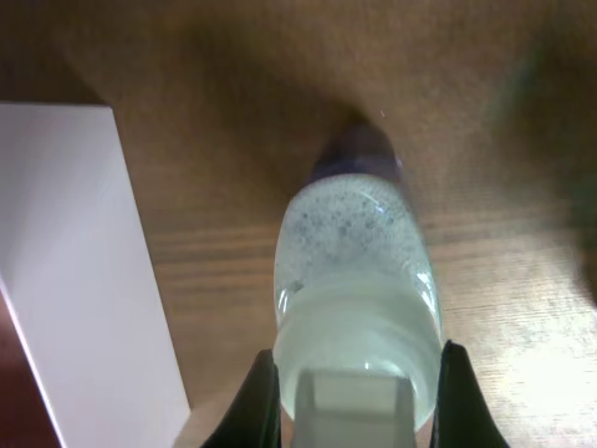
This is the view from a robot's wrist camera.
depth of the spot at pixel [246, 167]
From the viewpoint of this photo, the spot at pixel [246, 167] is 21.4 cm away.
Depth estimate for the spot at pixel [202, 144], please.
The camera sees the spot at pixel [202, 144] at a depth of 21.4 cm.
In this picture, how far from the camera is the spot at pixel [66, 54]?
The spot at pixel [66, 54] lies at roughly 21.2 cm from the camera.
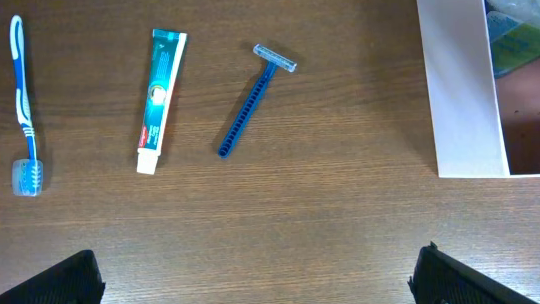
depth of the spot at pixel [167, 290]
From the viewpoint of this photo, the spot at pixel [167, 290] is 31.0 cm away.
Depth estimate for the spot at pixel [210, 107], please.
The camera sees the spot at pixel [210, 107] at a depth of 32.4 cm.
In this picture, how far from the camera is the spot at pixel [58, 93]?
The spot at pixel [58, 93] lies at roughly 32.7 cm from the camera.
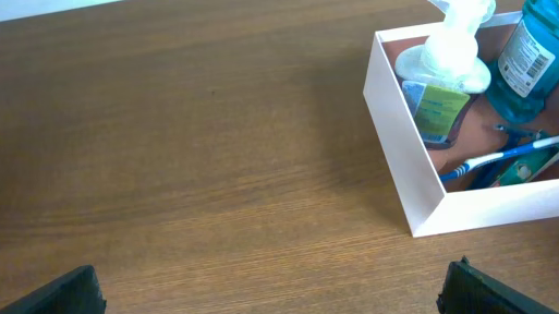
depth of the spot at pixel [387, 193]
From the viewpoint of this photo, the spot at pixel [387, 193] is 36.7 cm away.
Depth estimate for the spot at pixel [81, 72], please.
The camera sees the spot at pixel [81, 72] at a depth of 50.0 cm.
In this picture, how far from the camera is the spot at pixel [11, 257]?
The spot at pixel [11, 257] lies at roughly 35.3 cm from the camera.
